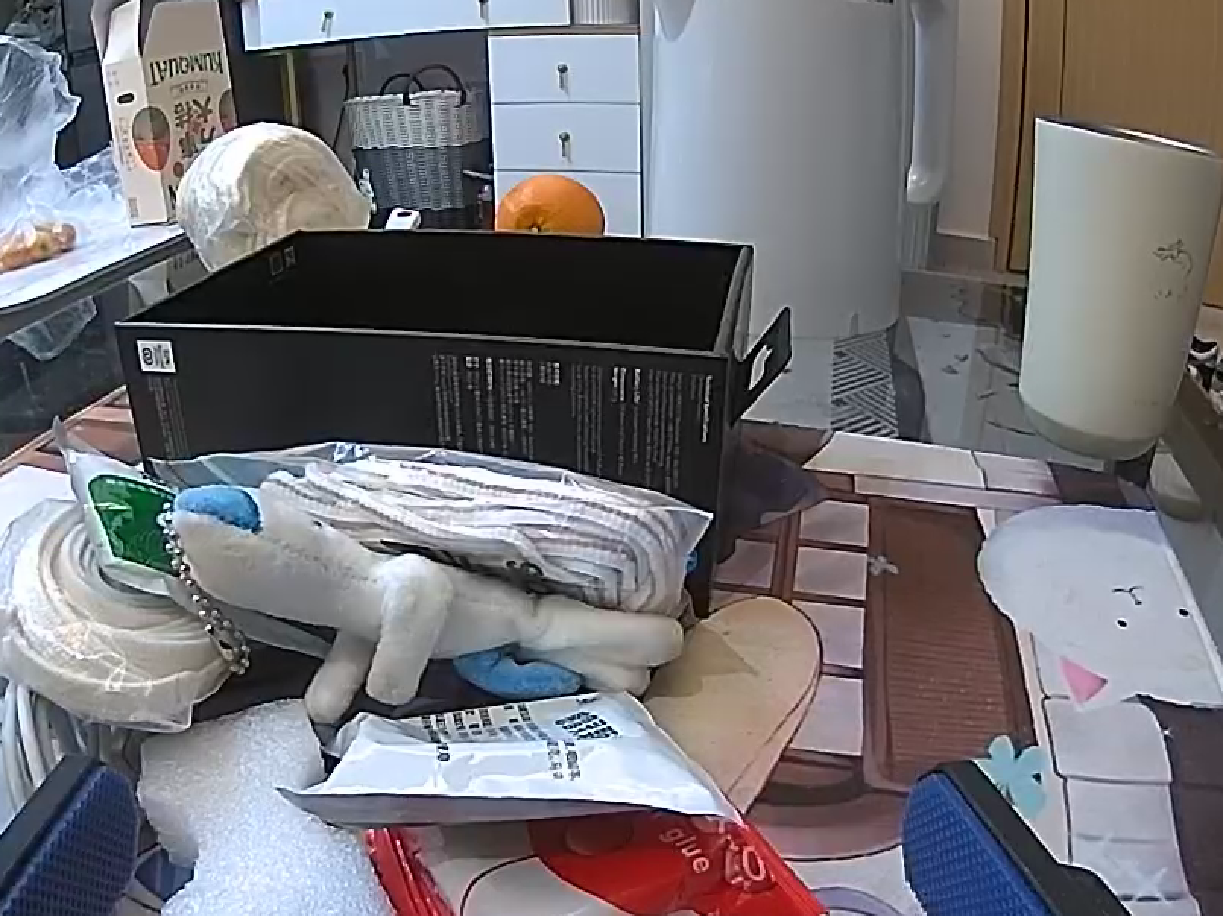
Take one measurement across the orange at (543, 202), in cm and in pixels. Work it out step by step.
Actual span ≈ 6.0 cm
Endpoints: (499, 200), (602, 207)
Apparent span = √((602 − 499)² + (207 − 200)²) = 103 px
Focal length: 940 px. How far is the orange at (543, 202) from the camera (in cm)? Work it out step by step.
Distance = focal length × actual span ÷ apparent span = 940 × 6.0 ÷ 103 = 54.8 cm
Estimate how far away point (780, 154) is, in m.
0.41
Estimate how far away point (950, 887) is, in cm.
9.1
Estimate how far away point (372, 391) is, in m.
0.24
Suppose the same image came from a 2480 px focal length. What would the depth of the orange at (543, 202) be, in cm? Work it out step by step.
Distance = focal length × actual span ÷ apparent span = 2480 × 6.0 ÷ 103 = 144.5 cm
